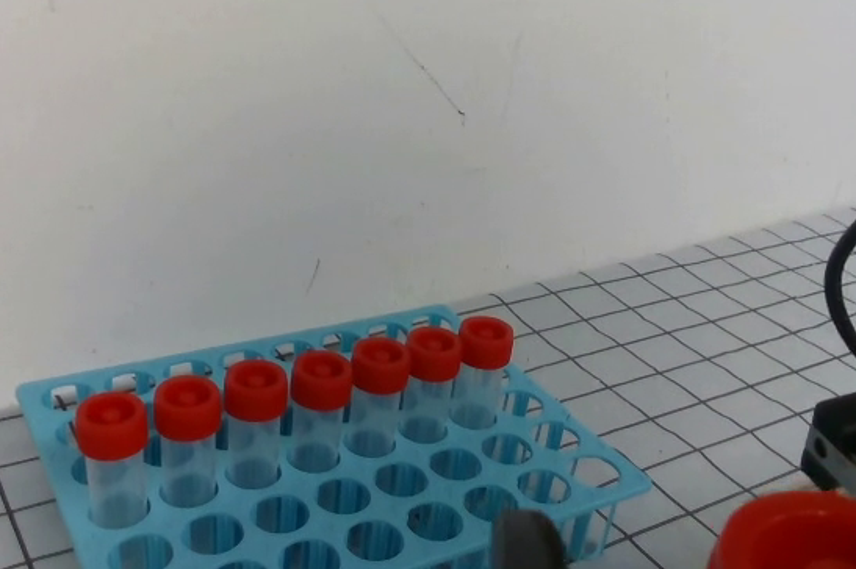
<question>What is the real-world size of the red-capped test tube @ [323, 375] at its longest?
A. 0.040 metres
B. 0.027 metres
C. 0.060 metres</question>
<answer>C. 0.060 metres</answer>
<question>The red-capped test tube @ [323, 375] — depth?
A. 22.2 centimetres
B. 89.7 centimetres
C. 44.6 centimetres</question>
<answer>C. 44.6 centimetres</answer>
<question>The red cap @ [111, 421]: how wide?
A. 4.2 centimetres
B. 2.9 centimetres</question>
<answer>B. 2.9 centimetres</answer>
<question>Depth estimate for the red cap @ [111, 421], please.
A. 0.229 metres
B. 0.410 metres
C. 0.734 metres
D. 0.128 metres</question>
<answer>B. 0.410 metres</answer>
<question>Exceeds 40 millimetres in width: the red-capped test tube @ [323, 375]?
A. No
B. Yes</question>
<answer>A. No</answer>
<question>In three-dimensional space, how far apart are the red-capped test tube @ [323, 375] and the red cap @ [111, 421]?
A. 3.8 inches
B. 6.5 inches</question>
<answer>A. 3.8 inches</answer>
